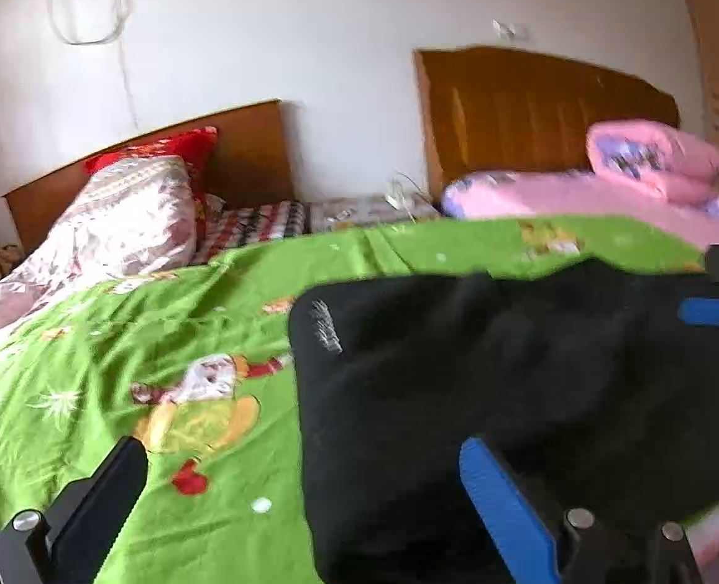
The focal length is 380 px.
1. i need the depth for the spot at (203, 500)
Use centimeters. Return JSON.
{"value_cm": 19.5}
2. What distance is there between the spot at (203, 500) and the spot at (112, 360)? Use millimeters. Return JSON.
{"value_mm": 198}
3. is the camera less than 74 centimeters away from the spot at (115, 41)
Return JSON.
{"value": false}
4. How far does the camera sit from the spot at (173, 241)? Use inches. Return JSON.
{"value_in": 41.7}
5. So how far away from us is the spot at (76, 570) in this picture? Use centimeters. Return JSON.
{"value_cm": 5.0}
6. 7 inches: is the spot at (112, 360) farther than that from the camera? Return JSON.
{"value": true}
